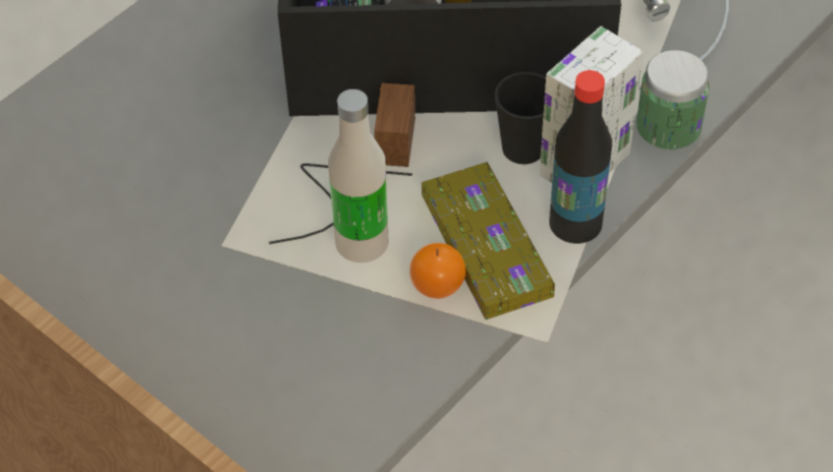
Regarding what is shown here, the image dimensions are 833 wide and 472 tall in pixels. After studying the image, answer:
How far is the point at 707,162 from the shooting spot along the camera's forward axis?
309.8 centimetres

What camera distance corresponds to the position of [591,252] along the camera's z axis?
5.866 feet

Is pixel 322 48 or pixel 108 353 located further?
pixel 322 48

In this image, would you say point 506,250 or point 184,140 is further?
point 184,140

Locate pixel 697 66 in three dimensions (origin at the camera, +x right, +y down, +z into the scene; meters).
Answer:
(0.318, -0.192, 1.827)

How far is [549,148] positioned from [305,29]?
0.993ft

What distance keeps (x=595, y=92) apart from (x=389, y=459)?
0.42 meters

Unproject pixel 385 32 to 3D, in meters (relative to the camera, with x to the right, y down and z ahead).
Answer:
(-0.035, -0.227, 1.810)

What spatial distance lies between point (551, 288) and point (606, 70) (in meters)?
0.24

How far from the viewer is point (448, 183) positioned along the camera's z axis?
1817mm

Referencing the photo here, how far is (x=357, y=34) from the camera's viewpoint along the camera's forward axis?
1.81 meters

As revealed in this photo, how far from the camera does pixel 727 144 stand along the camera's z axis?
3.13m

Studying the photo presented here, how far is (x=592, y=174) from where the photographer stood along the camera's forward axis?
1702 millimetres

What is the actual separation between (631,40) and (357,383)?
591 mm

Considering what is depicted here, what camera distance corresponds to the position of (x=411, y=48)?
183.1 cm

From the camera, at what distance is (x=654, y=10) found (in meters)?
1.98

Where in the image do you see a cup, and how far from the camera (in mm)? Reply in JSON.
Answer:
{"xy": [521, 116], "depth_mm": 1790}
